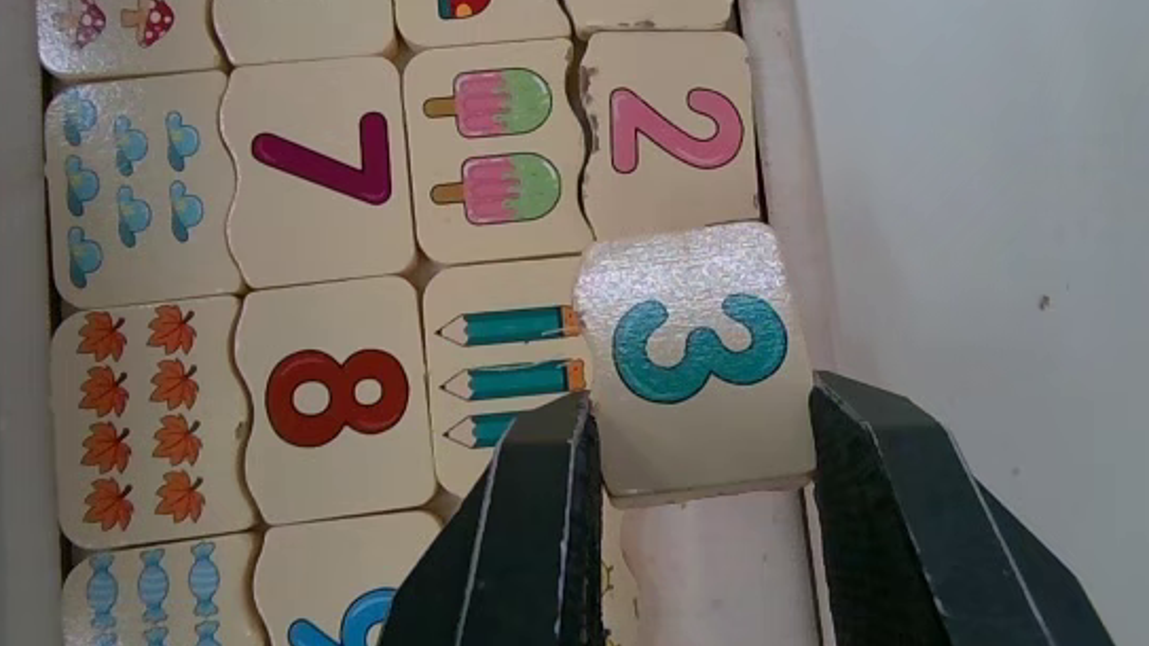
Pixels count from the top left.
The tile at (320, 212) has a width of 0.026 metres.
